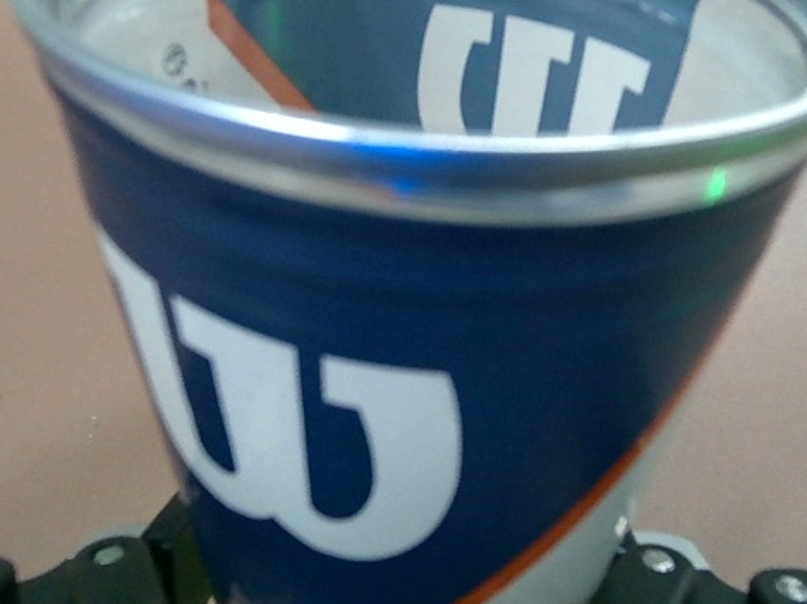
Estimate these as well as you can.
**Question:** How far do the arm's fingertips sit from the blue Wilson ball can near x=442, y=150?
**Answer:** 12.7cm

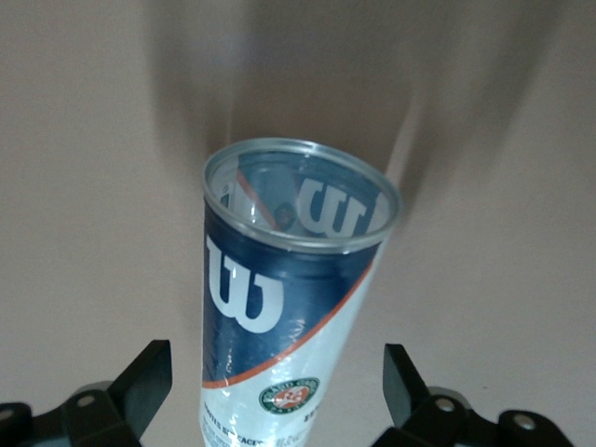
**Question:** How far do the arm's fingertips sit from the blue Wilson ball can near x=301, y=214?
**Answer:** 7.0cm

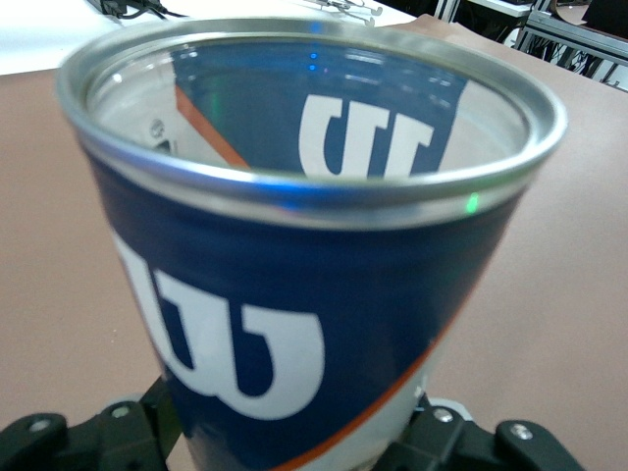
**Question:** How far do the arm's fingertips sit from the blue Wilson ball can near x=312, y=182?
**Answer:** 12.6cm

